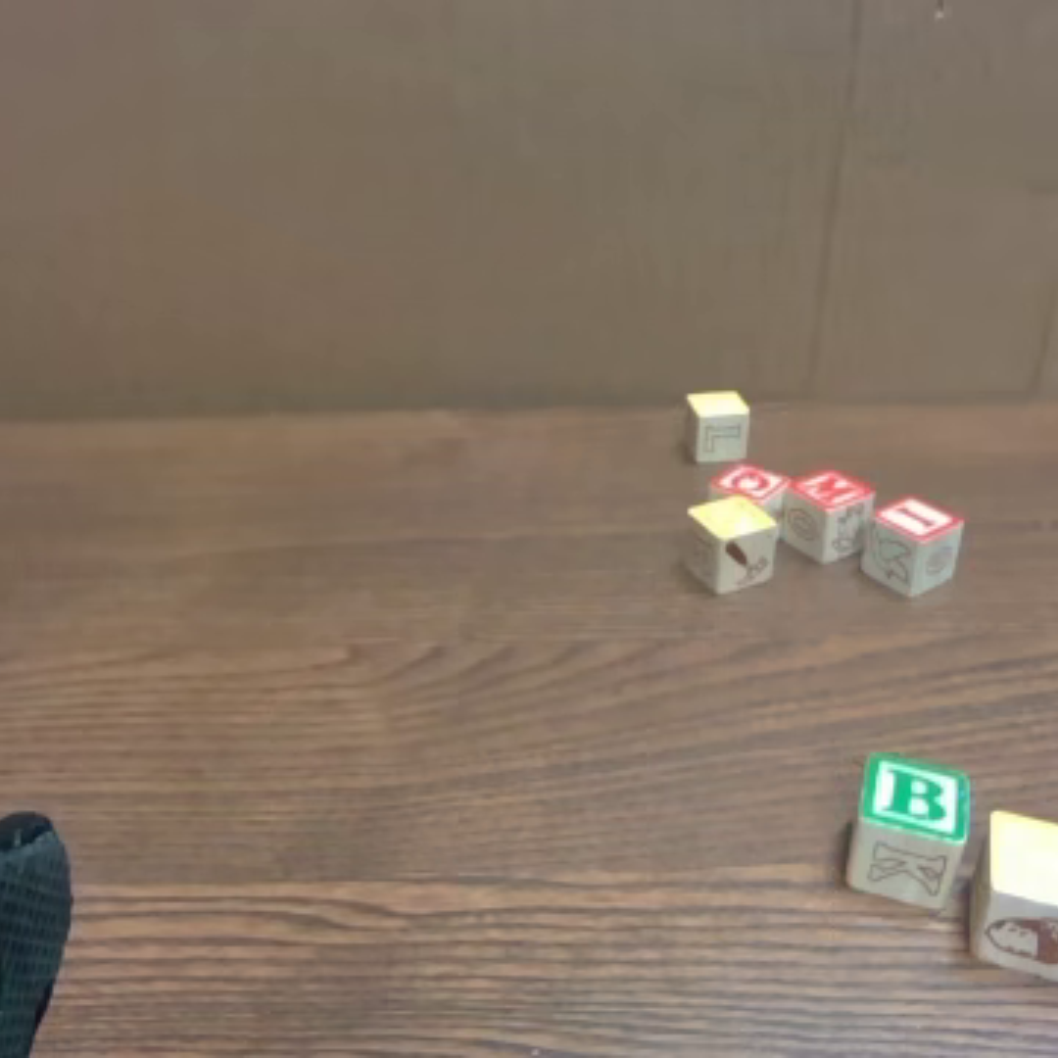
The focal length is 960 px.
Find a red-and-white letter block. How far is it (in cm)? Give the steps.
Location: (915, 533)
Edge pixels: (867, 528), (954, 565)
Apparent span = √((954 − 867)² + (565 − 528)²) = 95 px
True span ≈ 4.1 cm
Distance = focal length × true span ÷ apparent span = 960 × 4.1 ÷ 95 = 41.4 cm
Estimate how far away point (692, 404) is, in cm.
53.0
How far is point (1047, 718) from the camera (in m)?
0.35
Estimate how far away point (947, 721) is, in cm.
35.0
